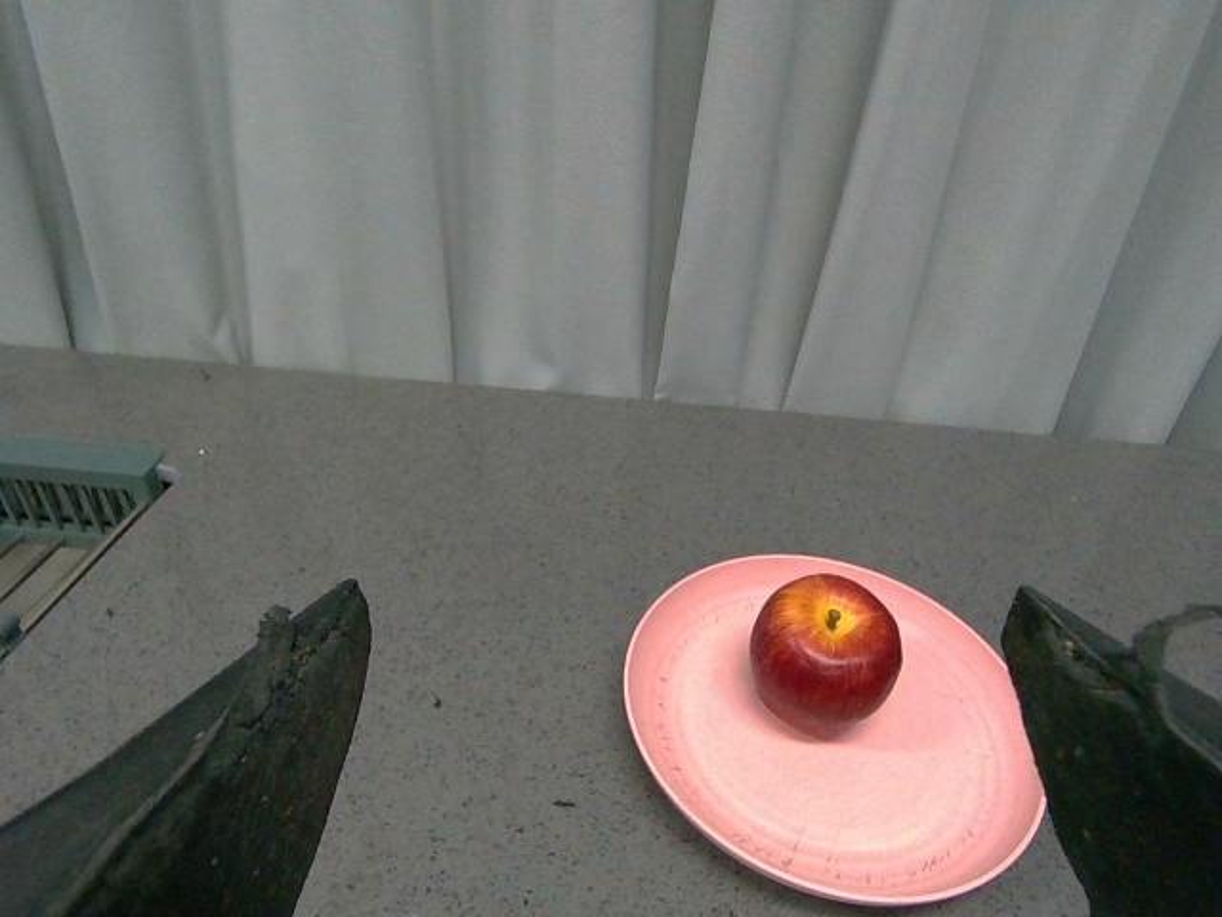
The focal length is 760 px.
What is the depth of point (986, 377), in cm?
71.7
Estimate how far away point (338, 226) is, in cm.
68.3
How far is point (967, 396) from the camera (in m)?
0.730
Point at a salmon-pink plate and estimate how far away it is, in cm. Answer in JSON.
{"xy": [909, 810], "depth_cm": 38.6}
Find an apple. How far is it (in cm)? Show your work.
Position in the image: (825, 639)
Endpoints: (781, 717), (865, 590)
Apparent span = √((865 - 781)² + (717 - 590)²) = 152 px
Actual span ≈ 8.3 cm
Distance from the camera = focal length · actual span / apparent span = 760 · 8.3 / 152 = 41.5 cm
